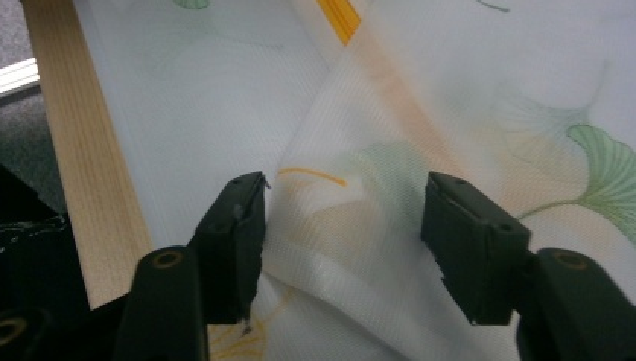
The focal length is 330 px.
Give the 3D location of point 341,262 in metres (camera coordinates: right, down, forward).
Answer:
(0.007, 0.025, 0.101)

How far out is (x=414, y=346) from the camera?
0.303ft

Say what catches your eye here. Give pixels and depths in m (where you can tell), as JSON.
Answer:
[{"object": "table", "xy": [87, 163], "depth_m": 0.125}, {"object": "mesh", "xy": [338, 218]}]

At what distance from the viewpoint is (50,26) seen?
144mm

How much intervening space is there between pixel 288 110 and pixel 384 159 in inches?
1.55

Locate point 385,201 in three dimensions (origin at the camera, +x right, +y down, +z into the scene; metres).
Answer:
(0.022, 0.007, 0.108)

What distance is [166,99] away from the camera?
0.125m

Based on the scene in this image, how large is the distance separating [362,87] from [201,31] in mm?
71

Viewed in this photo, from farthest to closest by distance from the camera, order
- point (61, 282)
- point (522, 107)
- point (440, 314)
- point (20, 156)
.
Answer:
point (20, 156) > point (61, 282) > point (522, 107) > point (440, 314)

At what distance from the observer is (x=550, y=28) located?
136mm

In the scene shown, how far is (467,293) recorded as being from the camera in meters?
0.071

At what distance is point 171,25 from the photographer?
5.35 inches

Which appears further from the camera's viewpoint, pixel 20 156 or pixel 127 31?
pixel 20 156

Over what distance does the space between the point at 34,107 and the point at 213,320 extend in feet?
3.677

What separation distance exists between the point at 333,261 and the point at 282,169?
1.39 inches

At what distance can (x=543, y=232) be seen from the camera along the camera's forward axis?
104mm

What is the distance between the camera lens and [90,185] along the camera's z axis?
0.403 ft

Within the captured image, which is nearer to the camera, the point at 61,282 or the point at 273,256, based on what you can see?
the point at 273,256
